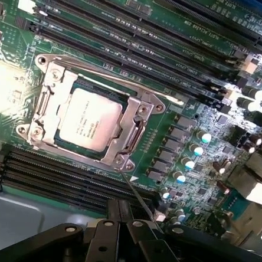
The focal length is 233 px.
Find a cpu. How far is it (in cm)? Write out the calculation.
Position in the image: (88, 121)
Edges: (79, 146), (100, 95)
Apparent span = √((100 - 79)² + (146 - 95)²) = 55 px
True span ≈ 4.3 cm
Depth = focal length × true span / apparent span = 233 × 4.3 / 55 = 18.2 cm
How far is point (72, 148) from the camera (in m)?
0.190
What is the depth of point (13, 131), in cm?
18.5
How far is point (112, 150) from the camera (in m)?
0.184
